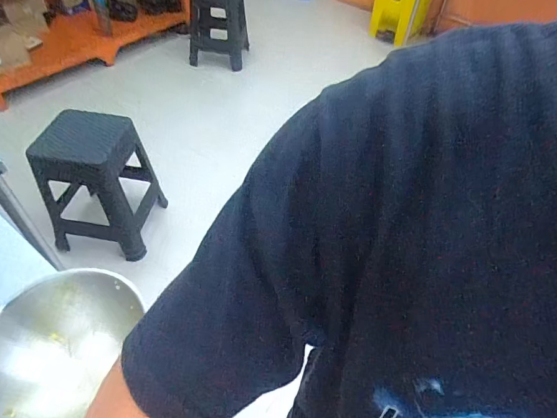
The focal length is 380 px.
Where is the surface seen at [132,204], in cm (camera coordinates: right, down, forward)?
(-69.1, -1.9, 179.9)

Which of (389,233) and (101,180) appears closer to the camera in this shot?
(389,233)

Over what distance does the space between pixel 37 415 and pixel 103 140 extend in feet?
3.800

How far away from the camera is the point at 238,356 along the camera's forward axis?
0.227m

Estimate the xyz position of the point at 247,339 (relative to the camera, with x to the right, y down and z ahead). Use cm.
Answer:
(-1.9, 7.8, 22.8)

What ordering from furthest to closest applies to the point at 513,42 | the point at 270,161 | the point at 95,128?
1. the point at 95,128
2. the point at 270,161
3. the point at 513,42

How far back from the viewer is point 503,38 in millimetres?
173

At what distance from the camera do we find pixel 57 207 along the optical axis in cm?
152.0

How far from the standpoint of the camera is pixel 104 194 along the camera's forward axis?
152.2 centimetres

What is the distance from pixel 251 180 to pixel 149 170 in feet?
5.228

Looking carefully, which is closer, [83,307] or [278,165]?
[278,165]

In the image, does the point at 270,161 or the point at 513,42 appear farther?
the point at 270,161

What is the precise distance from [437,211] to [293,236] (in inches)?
3.20

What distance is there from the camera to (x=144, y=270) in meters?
1.717

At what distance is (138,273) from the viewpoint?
5.572 ft

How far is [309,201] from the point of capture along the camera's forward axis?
0.737 ft

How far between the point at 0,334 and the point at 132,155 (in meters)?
1.284

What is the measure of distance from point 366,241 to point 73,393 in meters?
0.445

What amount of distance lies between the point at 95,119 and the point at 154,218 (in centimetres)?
56.6

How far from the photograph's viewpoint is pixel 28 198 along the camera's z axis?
236.3 cm

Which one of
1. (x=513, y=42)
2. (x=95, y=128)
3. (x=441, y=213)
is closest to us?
(x=513, y=42)

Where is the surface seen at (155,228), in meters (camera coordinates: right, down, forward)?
(-0.564, 0.087, 1.742)

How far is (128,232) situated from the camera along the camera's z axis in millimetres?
1633
